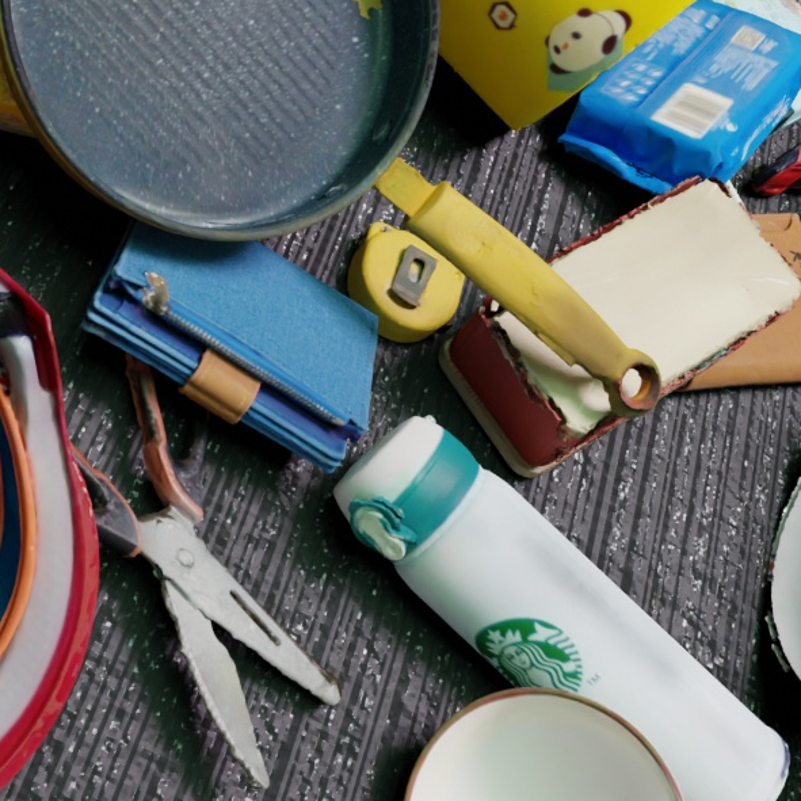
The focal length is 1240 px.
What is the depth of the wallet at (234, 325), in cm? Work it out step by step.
Endpoints: (111, 261), (368, 422)
Actual size ≈ 13.8 cm
Size in pixels = √((368 − 111)² + (422 − 261)²) = 303 px
Distance from the camera = focal length × actual size ÷ size in pixels = 1240 × 13.8 ÷ 303 = 56.5 cm
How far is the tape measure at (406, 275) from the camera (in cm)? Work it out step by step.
Endpoints: (352, 258), (453, 318)
Actual size ≈ 6.0 cm
Size in pixels = √((453 − 352)² + (318 − 258)²) = 117 px
Distance from the camera = focal length × actual size ÷ size in pixels = 1240 × 6.0 ÷ 117 = 63.6 cm
